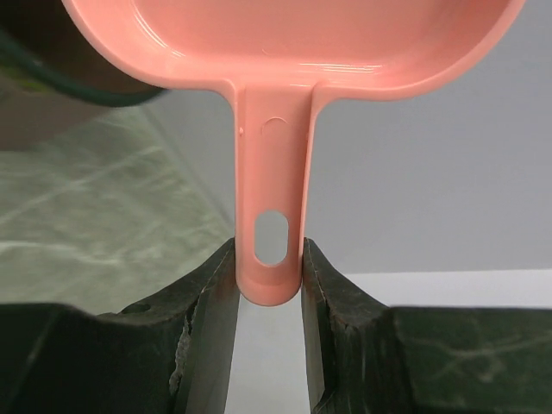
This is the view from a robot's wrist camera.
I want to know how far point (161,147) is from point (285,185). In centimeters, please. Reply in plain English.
52.5 cm or so.
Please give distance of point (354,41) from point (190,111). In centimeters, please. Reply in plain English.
approx 47.8 cm
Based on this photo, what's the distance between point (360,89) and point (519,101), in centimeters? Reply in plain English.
Estimated: 36.2 cm.
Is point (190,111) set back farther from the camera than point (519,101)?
Yes.
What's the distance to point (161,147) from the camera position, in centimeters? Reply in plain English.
It's 59.4 cm away.
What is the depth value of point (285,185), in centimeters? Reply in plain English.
Depth: 12.3 cm.
